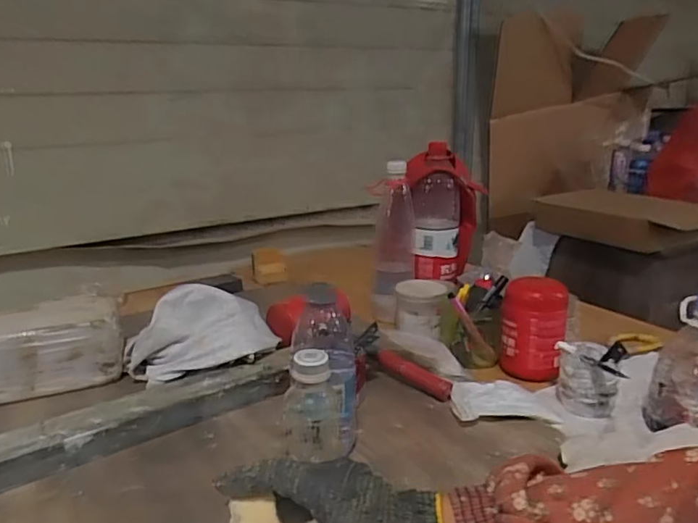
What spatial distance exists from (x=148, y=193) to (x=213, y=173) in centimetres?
18.2

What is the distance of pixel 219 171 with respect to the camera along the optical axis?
1354 mm

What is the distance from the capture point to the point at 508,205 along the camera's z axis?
1824 millimetres

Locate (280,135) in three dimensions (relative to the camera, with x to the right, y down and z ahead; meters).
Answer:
(-0.178, -0.323, 1.373)

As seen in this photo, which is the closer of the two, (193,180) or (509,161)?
(193,180)

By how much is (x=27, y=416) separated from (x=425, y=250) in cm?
68.9

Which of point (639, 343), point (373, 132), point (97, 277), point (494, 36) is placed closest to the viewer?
point (639, 343)

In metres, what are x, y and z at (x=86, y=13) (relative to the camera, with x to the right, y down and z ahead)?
(-0.532, -0.503, 1.054)

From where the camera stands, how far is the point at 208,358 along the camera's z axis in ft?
2.306

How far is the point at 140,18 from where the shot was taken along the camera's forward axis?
1.201 m

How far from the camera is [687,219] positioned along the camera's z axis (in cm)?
144.1

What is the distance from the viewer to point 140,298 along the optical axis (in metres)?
1.091

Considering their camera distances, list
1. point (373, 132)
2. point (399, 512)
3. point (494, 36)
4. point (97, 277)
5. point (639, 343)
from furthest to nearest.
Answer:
point (494, 36) > point (373, 132) > point (97, 277) > point (639, 343) > point (399, 512)

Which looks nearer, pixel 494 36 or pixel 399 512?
pixel 399 512

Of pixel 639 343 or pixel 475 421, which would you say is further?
pixel 639 343

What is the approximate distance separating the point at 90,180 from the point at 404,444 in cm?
89.8

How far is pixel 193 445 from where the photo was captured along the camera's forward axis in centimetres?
60.9

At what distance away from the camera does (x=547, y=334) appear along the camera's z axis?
2.513ft

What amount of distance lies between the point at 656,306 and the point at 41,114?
164.3cm

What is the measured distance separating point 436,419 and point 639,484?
34.0 cm

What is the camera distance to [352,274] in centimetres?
148.9

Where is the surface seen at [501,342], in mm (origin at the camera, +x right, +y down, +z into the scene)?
(222, 119, 807)

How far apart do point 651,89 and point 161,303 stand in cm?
208.8
